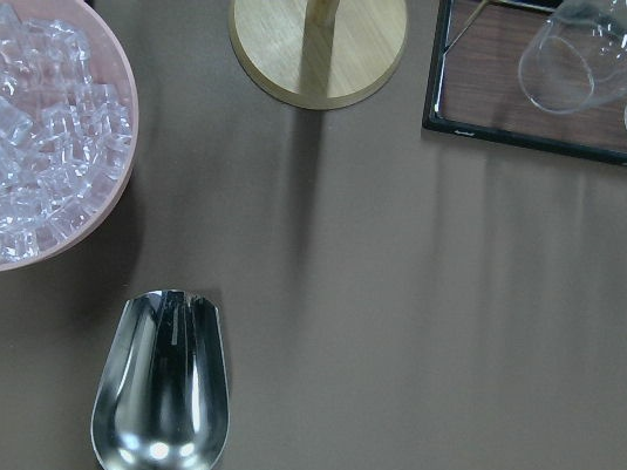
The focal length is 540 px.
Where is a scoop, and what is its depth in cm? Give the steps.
Pixel: (161, 416)
Edge pixels: (91, 426), (227, 426)
Apparent size = 227 − 91 = 136 px
Physical size ≈ 9.6 cm
Distance = focal length × physical size / apparent size = 540 × 9.6 / 136 = 38.1 cm
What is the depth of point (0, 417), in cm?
41.8
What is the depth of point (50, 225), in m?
0.366
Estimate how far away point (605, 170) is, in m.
0.459
